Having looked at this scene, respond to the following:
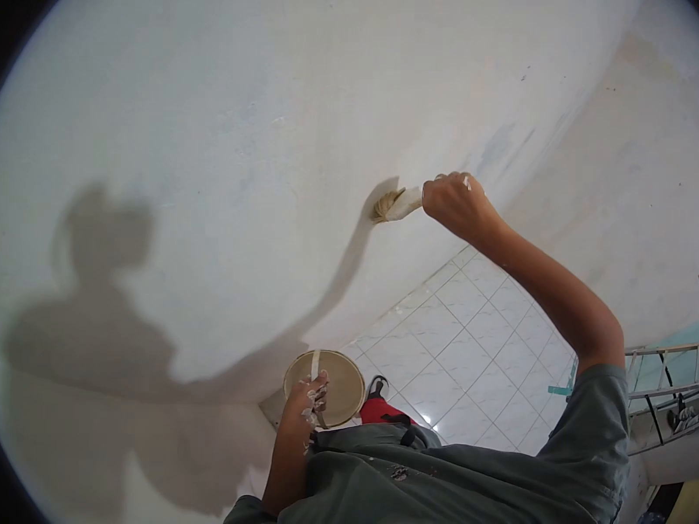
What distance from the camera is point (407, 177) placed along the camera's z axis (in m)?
0.43

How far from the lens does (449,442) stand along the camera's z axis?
4.198 ft

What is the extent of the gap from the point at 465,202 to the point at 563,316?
0.20 m

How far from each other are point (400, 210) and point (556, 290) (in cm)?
25.6

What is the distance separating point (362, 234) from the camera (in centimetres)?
48.9

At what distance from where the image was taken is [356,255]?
558 millimetres

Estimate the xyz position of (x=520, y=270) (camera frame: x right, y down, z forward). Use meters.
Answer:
(0.206, 0.009, 0.280)

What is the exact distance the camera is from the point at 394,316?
159.1cm

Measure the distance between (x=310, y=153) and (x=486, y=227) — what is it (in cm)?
21.8

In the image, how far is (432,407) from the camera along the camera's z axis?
133.7 cm

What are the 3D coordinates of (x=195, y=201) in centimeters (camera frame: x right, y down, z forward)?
(-13.1, -5.1, 19.7)

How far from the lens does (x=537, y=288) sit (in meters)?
0.27

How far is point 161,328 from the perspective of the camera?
10.47 inches

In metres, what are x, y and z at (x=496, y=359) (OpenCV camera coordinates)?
(0.973, 0.656, 1.516)

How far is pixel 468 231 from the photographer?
0.31 metres
